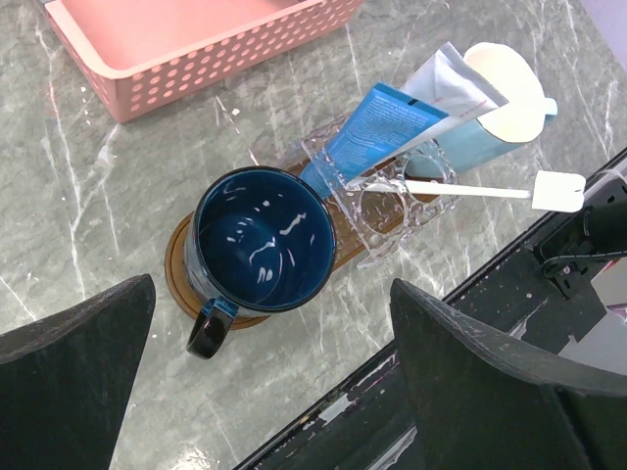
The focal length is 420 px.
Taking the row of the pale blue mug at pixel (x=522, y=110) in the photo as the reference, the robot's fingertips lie below it.
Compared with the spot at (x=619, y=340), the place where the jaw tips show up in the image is higher.
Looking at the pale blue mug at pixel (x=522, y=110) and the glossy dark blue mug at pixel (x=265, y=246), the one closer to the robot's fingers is the glossy dark blue mug.
